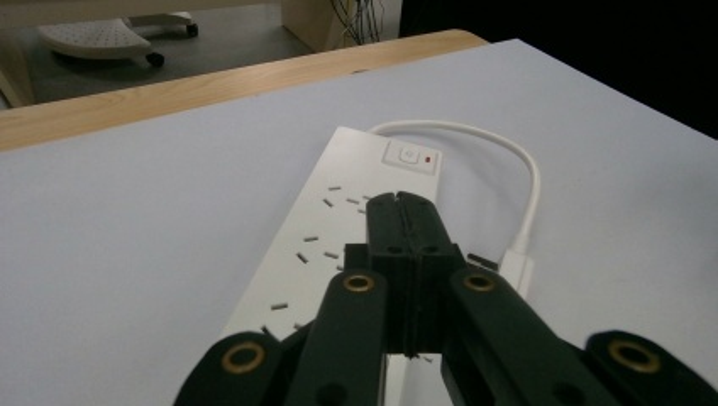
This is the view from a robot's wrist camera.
Question: Give the depth of the strip near (339,220) relative to the camera. Tell me briefly.
Answer: The strip near (339,220) sits about 219mm away.

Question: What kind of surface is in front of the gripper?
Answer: It is a smooth, plain, pale grey tabletop or table covering.

Question: Where along the depth axis is the point at (334,65), counting from the camera? Tell me briefly.
Answer: 443mm from the camera.

Question: in the picture how much farther away the point at (681,220) is than the point at (273,257)
Tell me briefly.
Answer: Roughly 94mm farther from the camera.

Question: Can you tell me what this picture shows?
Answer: A black robotic gripper reaches over a white power strip with a white cord, lying on a pale tabletop, with a light wood edge and part of a wheeled chair base behind it.

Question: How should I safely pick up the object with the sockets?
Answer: Grip it by the sides of its white casing rather than pulling on the cord, and keep anything metal out of the socket slots.

